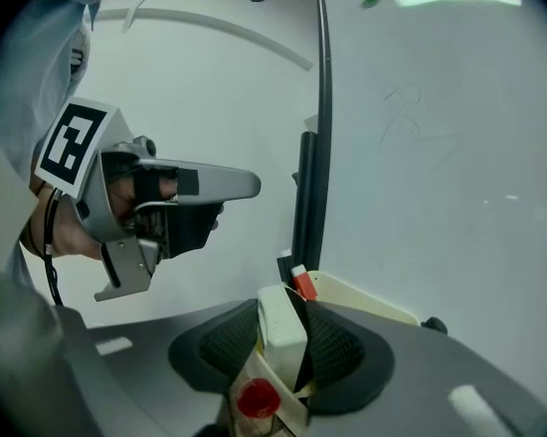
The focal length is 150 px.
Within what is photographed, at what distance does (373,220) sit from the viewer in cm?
11.7

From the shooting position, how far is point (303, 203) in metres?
0.172

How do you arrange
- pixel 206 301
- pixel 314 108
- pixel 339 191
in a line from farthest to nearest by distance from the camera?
pixel 314 108
pixel 206 301
pixel 339 191

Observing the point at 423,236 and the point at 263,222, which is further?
the point at 263,222

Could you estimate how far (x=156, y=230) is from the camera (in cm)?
13.1

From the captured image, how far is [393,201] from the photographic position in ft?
0.335

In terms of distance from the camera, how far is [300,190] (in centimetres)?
17.4

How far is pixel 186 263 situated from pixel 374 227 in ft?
2.582

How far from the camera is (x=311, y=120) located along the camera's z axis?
860 millimetres

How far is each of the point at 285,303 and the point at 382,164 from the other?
0.461ft

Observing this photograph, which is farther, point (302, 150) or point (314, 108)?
point (314, 108)

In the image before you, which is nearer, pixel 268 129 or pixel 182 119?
pixel 182 119

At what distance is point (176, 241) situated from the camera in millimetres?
149

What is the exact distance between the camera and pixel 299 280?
0.124 metres

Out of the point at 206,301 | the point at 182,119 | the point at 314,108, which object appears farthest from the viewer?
the point at 314,108

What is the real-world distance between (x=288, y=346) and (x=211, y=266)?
754mm

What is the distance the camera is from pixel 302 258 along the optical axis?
176mm

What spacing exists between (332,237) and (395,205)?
72 mm

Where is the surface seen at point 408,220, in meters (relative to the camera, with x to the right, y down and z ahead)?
(0.105, 0.000, 0.092)

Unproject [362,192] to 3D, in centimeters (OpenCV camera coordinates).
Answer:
(8.2, -2.6, 12.5)

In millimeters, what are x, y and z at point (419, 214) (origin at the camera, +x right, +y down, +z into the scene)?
(110, -5, 85)

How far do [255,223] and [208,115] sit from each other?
0.607 metres

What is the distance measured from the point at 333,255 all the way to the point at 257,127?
83.1cm
